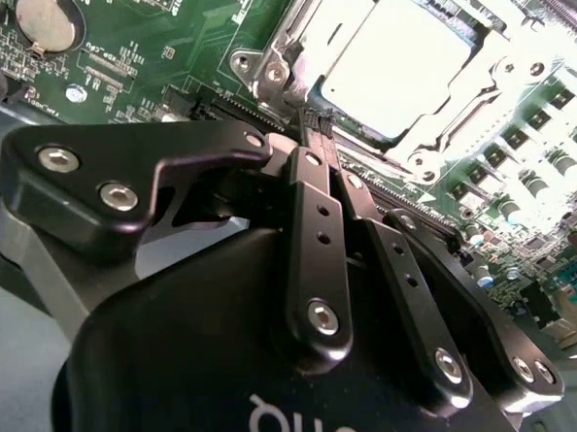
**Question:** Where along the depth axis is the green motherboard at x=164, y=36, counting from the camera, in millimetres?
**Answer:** 139

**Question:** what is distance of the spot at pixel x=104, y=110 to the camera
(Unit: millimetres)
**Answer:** 158

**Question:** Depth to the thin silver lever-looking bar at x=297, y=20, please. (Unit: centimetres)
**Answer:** 12.9

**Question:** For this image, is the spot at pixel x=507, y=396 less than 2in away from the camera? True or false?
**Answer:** false

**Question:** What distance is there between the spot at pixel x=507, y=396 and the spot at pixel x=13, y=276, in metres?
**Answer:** 0.112

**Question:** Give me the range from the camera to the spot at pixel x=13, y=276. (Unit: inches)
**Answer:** 3.2

